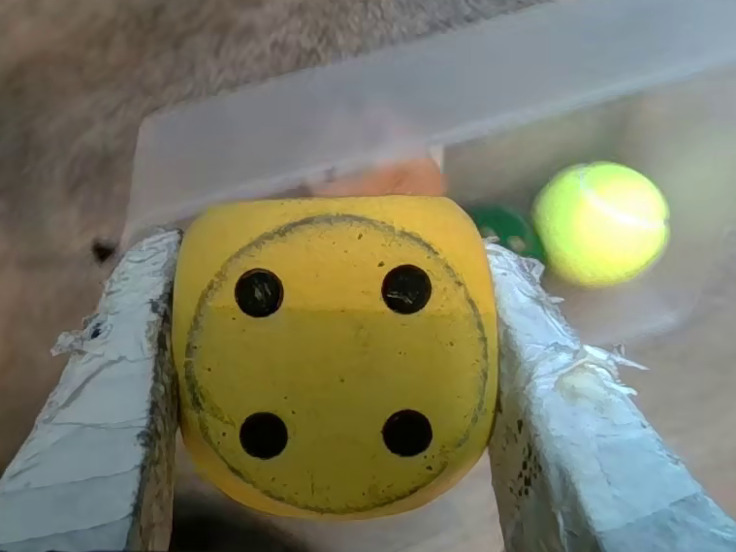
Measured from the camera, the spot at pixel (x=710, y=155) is 314 millimetres away.
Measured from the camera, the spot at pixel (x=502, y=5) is 302 millimetres away.
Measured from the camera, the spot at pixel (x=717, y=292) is 543 millimetres away.
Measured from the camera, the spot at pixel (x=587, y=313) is 387 millimetres away.
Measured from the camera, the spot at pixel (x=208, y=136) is 261 millimetres away.
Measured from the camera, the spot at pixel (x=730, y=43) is 267 millimetres away.
